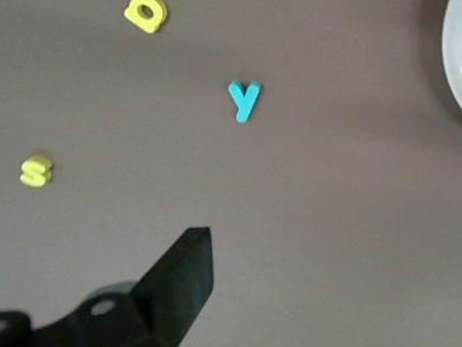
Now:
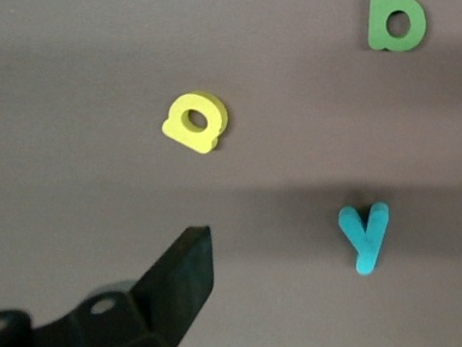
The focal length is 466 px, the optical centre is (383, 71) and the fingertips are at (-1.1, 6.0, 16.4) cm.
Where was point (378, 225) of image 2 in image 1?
[252, 94]
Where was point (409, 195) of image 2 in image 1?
[274, 79]
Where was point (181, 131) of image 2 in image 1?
[136, 17]
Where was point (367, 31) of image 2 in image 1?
out of view
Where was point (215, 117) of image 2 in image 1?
[159, 11]
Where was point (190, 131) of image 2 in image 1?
[141, 18]
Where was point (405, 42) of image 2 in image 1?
out of view
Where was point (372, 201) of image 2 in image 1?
[251, 79]
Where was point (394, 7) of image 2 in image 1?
out of view
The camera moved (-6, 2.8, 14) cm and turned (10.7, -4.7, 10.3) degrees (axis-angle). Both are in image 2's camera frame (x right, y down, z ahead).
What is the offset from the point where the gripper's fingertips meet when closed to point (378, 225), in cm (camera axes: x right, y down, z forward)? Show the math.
Match in image 1: (252, 94)
Lens distortion: small
Without the rotation = (252, 94) rotated by (-10.7, 4.7, -10.3) degrees = (303, 202)
Disparity in x = 303 - 378 = -75 px
Pixels from centre = 303 - 383 = -80 px
Depth = (focal length × move right - pixels from centre × move ahead) / disparity = (466 × (-6) - (-80) × 14) / (-75) = (-2796 - (-1120)) / (-75) = -1676 / (-75) = 22.3 cm
Right of the camera = (x - centre x) × depth / focal length = (378 - 383) × 22.3 / 466 = -0.2 cm
Down from the camera = (y - centre y) × depth / focal length = (225 - 71) × 22.3 / 466 = 7.4 cm
Offset = (right, down, depth) - fingertips = (-0.2, 7.4, 22.3) - (-1.1, 6.0, 16.4) = (0.9, 1.4, 5.9) cm
Between the fingers? no
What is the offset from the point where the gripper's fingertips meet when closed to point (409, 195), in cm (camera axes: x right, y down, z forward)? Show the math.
Match in image 1: (274, 79)
Lens distortion: small
Without the rotation = (274, 79) rotated by (-10.7, 4.7, -10.3) degrees = (322, 182)
Disparity in x = 322 - 409 = -87 px
Pixels from centre = 322 - 383 = -61 px
Depth = (focal length × move right - pixels from centre × move ahead) / disparity = (466 × (-6) - (-61) × 14) / (-87) = (-2796 - (-854)) / (-87) = -1942 / (-87) = 22.3 cm
Right of the camera = (x - centre x) × depth / focal length = (409 - 383) × 22.3 / 466 = 1.2 cm
Down from the camera = (y - centre y) × depth / focal length = (195 - 71) × 22.3 / 466 = 5.9 cm
Offset = (right, down, depth) - fingertips = (1.2, 5.9, 22.3) - (-1.1, 6.0, 16.4) = (2.3, -0.1, 5.9) cm
Between the fingers? no
